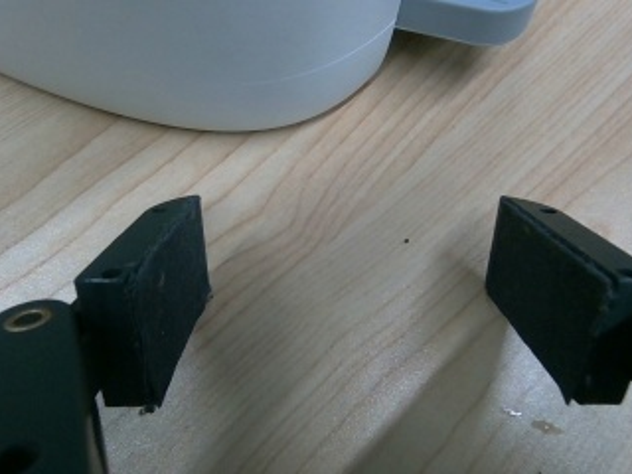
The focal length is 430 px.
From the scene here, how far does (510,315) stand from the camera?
9.1cm

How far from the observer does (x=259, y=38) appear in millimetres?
94

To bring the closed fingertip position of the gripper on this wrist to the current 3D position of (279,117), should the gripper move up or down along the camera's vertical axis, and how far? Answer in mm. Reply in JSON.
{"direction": "up", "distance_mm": 35}

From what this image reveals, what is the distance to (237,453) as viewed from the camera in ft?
0.293

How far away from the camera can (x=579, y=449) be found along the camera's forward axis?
8.9cm

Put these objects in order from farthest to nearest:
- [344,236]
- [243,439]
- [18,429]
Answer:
[344,236]
[243,439]
[18,429]

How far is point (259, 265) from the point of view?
0.352 ft

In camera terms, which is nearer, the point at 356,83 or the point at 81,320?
the point at 81,320

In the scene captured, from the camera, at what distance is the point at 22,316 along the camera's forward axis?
65 millimetres

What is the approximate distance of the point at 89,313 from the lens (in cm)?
6.5

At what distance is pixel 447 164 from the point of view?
0.121 m

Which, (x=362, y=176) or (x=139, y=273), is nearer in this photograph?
(x=139, y=273)

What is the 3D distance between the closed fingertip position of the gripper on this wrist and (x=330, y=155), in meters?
0.028

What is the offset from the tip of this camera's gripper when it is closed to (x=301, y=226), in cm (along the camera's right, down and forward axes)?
(-1.5, -0.5, 0.1)

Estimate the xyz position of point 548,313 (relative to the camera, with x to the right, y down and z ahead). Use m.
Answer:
(0.040, 0.013, 0.073)

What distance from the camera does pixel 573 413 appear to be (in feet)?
0.304

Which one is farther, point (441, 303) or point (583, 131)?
point (583, 131)

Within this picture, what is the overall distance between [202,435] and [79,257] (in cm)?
5.4

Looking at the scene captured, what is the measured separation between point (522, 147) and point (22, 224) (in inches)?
5.47

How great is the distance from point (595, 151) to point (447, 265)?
6.0 cm

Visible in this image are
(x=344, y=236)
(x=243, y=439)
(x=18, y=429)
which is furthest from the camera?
(x=344, y=236)

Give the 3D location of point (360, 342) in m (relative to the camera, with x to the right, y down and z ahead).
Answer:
(0.010, 0.024, 0.099)

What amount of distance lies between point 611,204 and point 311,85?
0.286ft

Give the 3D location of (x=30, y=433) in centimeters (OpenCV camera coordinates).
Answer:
(-3.1, 2.2, 4.7)

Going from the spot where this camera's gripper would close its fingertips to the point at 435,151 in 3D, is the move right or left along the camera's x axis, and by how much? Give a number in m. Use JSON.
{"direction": "right", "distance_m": 0.023}

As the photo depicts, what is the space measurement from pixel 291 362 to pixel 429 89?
0.301 ft
